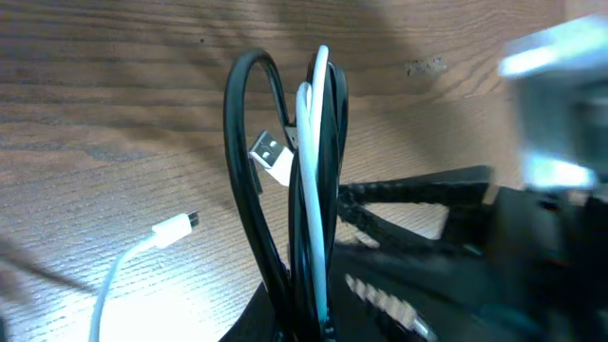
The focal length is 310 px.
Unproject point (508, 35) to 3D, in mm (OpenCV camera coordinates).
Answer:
(326, -219, 492)

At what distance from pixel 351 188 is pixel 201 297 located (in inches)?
5.65

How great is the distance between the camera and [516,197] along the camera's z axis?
0.410 ft

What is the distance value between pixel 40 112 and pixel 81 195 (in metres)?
0.051

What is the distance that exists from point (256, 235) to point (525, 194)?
0.386ft

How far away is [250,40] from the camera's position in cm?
24.3

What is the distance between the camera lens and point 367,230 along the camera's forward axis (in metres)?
0.165

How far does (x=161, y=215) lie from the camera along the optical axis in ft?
0.682

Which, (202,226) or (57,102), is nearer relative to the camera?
(57,102)

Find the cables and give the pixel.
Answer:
(315, 190)

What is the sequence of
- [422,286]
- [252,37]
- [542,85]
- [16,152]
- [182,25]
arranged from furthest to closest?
[252,37], [182,25], [16,152], [422,286], [542,85]

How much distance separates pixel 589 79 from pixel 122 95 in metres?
0.222

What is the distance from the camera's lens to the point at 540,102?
0.074m

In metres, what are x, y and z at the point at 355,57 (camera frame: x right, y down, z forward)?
(0.049, -0.113, 0.306)

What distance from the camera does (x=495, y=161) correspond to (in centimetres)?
46.6

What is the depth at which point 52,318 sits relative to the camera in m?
0.176

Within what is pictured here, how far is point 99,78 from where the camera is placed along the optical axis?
0.616ft

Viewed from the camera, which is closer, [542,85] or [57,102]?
[542,85]
